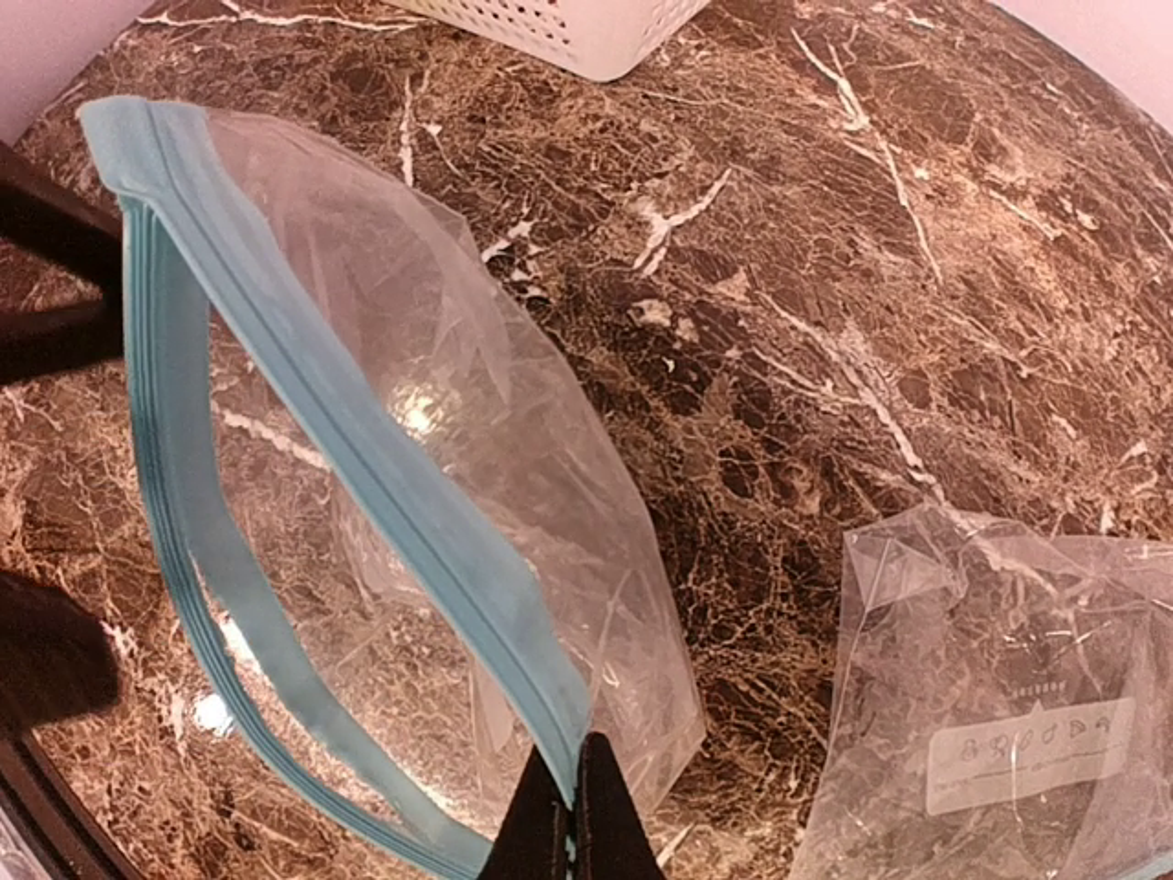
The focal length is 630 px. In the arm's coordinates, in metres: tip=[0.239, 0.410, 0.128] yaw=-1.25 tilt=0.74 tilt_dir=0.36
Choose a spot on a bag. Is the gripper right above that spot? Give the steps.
Bag: at (316, 517)
Going straight down, the gripper lands at: (585, 690)
Gap right in the picture ≈ -0.102 m
Gap up in the picture ≈ 0.060 m
Picture right, in the arm's axes = (cos(yaw), sin(yaw)) = (cos(-1.25), sin(-1.25)) = (0.315, -0.949)
Picture up, in the arm's axes = (-sin(yaw), cos(yaw)) = (0.949, 0.315)
Move = gap right × picture right + gap up × picture up = -0.102 × (0.315, -0.949) + 0.060 × (0.949, 0.315) = (0.025, 0.116) m
New position = tip + move = (0.239, 0.410) + (0.025, 0.116) = (0.264, 0.526) m
Distance to move = √(0.025² + 0.116²) = 0.119 m
Lined up (within 0.02 m)? 0.119 ≥ 0.02, so no
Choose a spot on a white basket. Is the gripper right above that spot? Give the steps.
White basket: at (596, 37)
Going straight down, the gripper lands at: (585, 690)
Gap right in the picture ≈ 0.008 m
Gap up in the picture ≈ 0.253 m
Picture right, in the arm's axes = (cos(yaw), sin(yaw)) = (cos(-1.25), sin(-1.25)) = (0.315, -0.949)
Picture up, in the arm's axes = (-sin(yaw), cos(yaw)) = (0.949, 0.315)
Move = gap right × picture right + gap up × picture up = 0.008 × (0.315, -0.949) + 0.253 × (0.949, 0.315) = (0.243, 0.072) m
New position = tip + move = (0.239, 0.410) + (0.243, 0.072) = (0.482, 0.482) m
Distance to move = √(0.243² + 0.072²) = 0.253 m
Lined up (within 0.02 m)? 0.253 ≥ 0.02, so no
